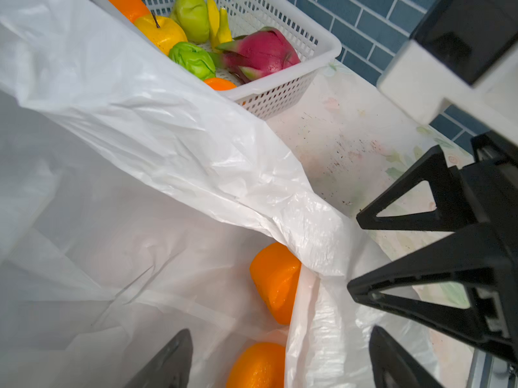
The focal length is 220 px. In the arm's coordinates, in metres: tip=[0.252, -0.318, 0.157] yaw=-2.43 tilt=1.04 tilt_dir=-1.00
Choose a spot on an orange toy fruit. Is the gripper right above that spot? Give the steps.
Orange toy fruit: at (275, 265)
Spot straight below the gripper: (243, 349)
Error right in the picture ≈ 0.019 m
Error up in the picture ≈ 0.060 m
Picture right, in the arm's axes = (cos(yaw), sin(yaw)) = (cos(-2.43), sin(-2.43)) = (-0.757, -0.653)
Picture up, in the arm's axes = (-sin(yaw), cos(yaw)) = (0.653, -0.757)
Move = error right * picture right + error up * picture up = 0.019 * (-0.757, -0.653) + 0.060 * (0.653, -0.757) = (0.025, -0.058) m
Goal = tip + move = (0.252, -0.318) + (0.025, -0.058) = (0.277, -0.376) m
Length of the move = sqrt(0.025^2 + (-0.058)^2) = 0.063 m
Lined up (within 0.02 m)? 0.063 >= 0.02, so no
